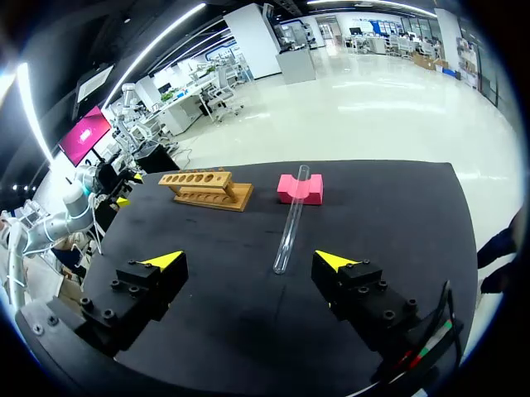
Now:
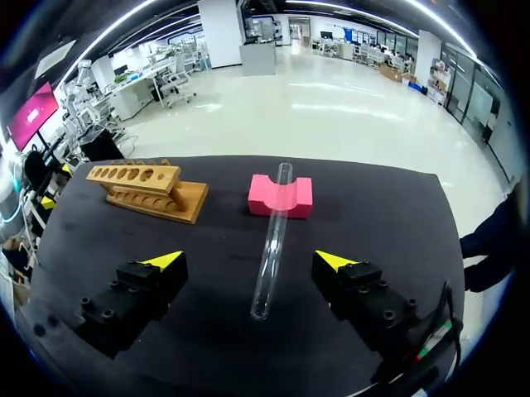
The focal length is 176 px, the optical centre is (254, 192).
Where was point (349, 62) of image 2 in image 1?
[383, 56]
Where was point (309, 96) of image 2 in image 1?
[350, 97]
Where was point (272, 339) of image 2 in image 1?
[286, 290]
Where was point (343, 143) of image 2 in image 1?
[386, 142]
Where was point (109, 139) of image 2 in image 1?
[164, 153]
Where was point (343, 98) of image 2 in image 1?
[382, 96]
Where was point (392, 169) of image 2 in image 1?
[401, 161]
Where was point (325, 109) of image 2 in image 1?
[367, 109]
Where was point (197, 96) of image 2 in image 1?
[244, 108]
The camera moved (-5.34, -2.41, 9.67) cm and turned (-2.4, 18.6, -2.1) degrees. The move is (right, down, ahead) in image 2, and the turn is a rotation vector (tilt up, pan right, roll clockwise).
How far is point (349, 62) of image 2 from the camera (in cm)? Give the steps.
In image 1: (383, 56)
Lens distortion: too large to triangulate
Depth ≈ 393.3 cm
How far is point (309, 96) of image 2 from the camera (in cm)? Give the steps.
In image 1: (350, 97)
Lens distortion: too large to triangulate
Depth ≈ 226.6 cm
